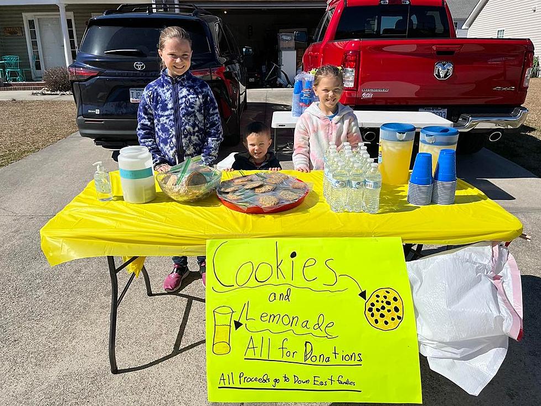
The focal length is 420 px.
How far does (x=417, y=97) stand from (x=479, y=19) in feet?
99.0

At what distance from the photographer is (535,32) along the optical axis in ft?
72.9

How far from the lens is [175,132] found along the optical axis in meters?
2.77

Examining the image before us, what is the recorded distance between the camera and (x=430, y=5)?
20.1 ft

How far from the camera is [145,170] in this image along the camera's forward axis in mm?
2055

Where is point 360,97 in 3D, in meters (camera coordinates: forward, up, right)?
(4.72, 1.19, 1.01)

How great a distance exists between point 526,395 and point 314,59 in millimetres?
5287

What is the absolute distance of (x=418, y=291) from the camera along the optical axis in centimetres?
178

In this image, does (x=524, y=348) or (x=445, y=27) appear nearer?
(x=524, y=348)

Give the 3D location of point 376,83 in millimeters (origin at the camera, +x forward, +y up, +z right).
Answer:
(4648, 1322, 1175)

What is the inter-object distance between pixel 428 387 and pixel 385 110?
3416 millimetres

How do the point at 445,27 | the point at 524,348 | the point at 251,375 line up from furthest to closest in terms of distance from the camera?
the point at 445,27 → the point at 524,348 → the point at 251,375

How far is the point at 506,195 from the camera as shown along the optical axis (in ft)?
16.0

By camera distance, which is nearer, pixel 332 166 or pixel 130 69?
pixel 332 166

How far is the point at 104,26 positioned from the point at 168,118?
10.2 feet

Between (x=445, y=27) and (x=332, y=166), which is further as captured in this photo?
(x=445, y=27)

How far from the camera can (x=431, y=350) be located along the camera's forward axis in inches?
67.3

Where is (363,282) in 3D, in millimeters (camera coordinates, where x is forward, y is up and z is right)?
(1760, -336, 391)

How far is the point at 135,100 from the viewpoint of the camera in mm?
5150

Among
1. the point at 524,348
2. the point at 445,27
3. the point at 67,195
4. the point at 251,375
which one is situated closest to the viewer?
the point at 251,375

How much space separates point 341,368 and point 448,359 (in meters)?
0.44

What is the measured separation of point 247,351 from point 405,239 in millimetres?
830

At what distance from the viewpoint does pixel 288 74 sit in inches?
640
